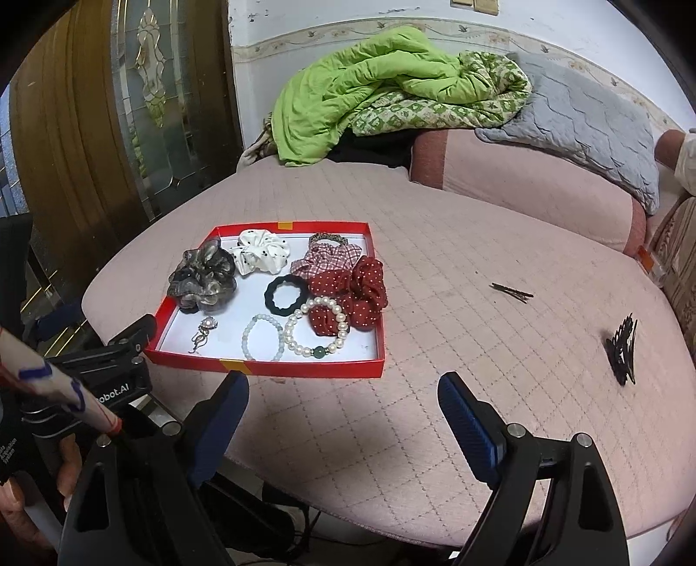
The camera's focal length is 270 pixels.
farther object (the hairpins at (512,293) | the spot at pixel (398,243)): the spot at pixel (398,243)
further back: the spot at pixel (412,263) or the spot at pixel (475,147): the spot at pixel (475,147)
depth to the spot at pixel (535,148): 19.3 inches
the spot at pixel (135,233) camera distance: 29.6 inches
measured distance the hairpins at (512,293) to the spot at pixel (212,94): 50.3 inches
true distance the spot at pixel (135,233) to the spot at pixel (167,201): 7.4 inches
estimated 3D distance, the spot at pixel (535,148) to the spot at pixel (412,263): 21.9 inches
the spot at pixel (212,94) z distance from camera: 31.1 inches
